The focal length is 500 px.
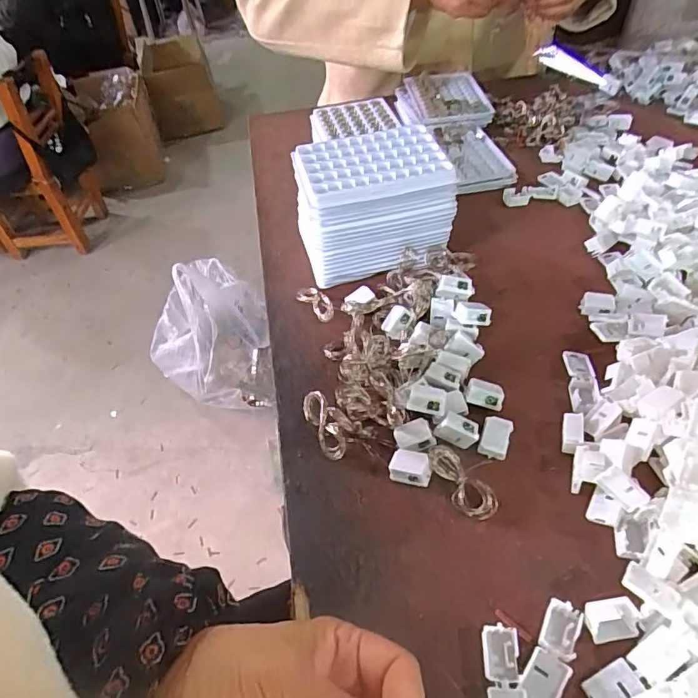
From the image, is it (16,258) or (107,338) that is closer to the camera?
(107,338)

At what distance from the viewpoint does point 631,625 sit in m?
0.275

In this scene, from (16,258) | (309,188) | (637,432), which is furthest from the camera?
(16,258)

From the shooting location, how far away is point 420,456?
335mm

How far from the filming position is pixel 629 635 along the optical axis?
0.898 ft

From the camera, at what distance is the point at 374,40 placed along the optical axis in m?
0.627

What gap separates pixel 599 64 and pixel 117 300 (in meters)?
1.390

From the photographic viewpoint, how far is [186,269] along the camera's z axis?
1056 millimetres

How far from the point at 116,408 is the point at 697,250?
4.149ft

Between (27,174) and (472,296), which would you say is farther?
(27,174)

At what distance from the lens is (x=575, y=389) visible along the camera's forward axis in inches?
14.97

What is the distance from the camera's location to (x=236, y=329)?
3.706 feet

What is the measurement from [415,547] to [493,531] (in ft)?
0.169

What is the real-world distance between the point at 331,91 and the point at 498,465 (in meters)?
0.819

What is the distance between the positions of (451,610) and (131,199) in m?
2.020

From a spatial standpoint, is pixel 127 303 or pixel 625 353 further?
pixel 127 303

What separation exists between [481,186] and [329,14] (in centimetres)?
30.9

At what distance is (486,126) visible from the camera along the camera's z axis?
634 mm

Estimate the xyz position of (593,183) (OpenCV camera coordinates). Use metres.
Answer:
(0.271, -0.183, 0.550)

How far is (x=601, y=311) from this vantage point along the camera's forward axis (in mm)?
429

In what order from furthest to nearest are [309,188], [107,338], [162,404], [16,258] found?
[16,258] > [107,338] > [162,404] > [309,188]

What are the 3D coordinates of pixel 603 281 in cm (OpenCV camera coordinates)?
(23.5, -6.3, 45.8)

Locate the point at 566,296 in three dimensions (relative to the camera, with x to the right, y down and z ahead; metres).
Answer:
(0.199, -0.048, 0.454)
